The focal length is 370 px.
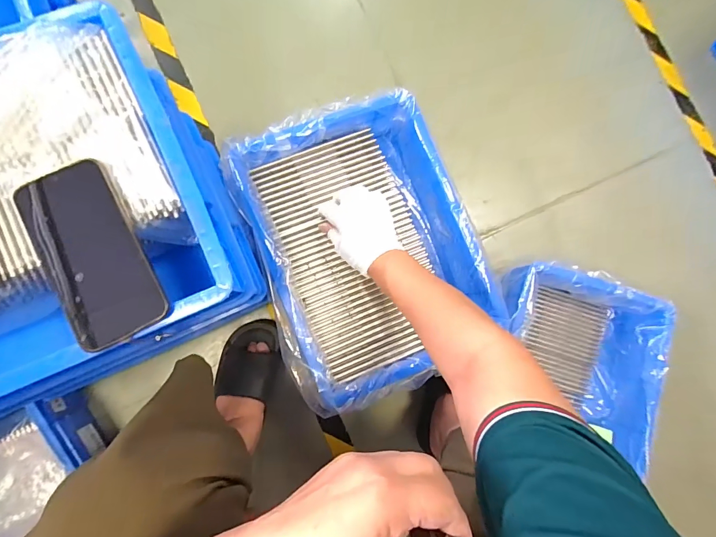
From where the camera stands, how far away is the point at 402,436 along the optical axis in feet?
2.44

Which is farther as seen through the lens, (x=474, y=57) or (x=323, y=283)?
(x=474, y=57)

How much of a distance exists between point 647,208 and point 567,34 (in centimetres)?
52.1

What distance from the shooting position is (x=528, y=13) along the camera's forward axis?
81.5cm

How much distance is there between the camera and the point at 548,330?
769mm

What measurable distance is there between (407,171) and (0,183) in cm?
53.3

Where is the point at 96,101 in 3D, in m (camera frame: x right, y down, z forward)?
(-0.245, -0.156, 0.350)

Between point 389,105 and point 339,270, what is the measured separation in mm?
268

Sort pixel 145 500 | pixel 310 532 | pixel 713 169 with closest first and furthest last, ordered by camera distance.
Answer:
pixel 310 532
pixel 145 500
pixel 713 169

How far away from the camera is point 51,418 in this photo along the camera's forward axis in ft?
1.94

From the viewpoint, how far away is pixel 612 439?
738 mm

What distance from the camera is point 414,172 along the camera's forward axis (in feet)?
2.12

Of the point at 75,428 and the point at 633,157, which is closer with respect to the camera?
the point at 75,428

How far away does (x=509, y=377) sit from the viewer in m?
0.31

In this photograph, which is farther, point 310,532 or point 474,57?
point 474,57

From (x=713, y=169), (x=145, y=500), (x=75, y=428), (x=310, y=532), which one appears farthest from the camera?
(x=713, y=169)

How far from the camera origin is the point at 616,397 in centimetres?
74.4

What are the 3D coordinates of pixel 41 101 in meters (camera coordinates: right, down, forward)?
(-0.286, -0.151, 0.338)

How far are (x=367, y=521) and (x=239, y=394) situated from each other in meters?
0.50

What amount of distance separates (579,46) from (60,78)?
2.869ft

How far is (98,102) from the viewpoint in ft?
1.15

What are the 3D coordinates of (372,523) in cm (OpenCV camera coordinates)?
(0.7, 12.9, 19.0)

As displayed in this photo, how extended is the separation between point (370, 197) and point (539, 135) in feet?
1.66
